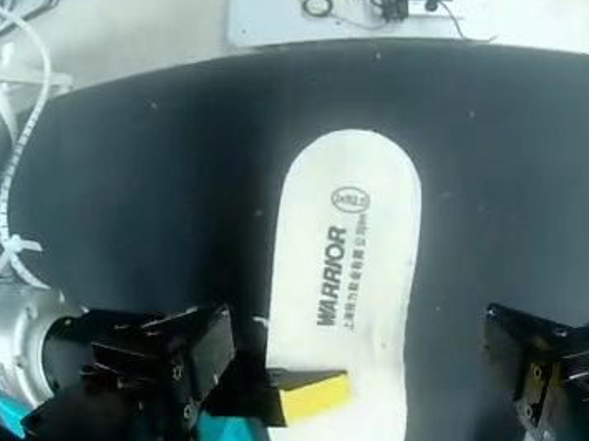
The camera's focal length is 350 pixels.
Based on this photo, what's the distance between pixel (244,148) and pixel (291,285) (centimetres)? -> 20.3
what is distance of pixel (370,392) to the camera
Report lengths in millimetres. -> 166
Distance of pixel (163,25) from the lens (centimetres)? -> 105.2
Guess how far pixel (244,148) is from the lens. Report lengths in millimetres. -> 339
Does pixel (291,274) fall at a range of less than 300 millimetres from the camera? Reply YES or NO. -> YES
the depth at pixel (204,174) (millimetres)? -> 353
